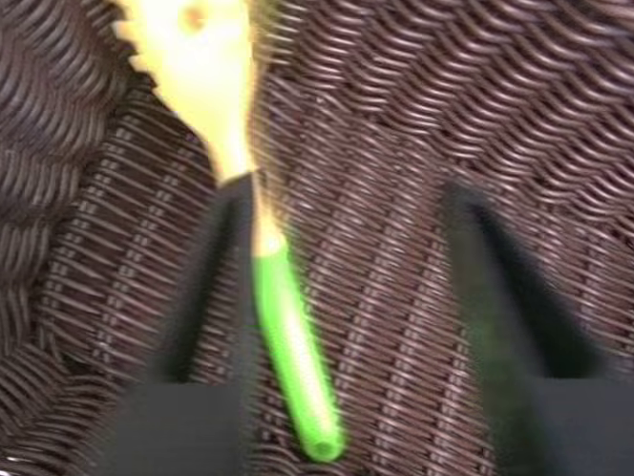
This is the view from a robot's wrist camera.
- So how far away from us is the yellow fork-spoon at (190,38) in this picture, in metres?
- about 0.176 m
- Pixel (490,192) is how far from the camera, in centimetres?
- about 25.8 cm
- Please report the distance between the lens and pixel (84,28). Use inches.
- about 7.0 in
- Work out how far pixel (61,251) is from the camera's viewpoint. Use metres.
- about 0.214 m
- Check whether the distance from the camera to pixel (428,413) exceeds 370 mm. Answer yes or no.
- no
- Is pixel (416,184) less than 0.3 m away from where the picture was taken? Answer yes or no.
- yes
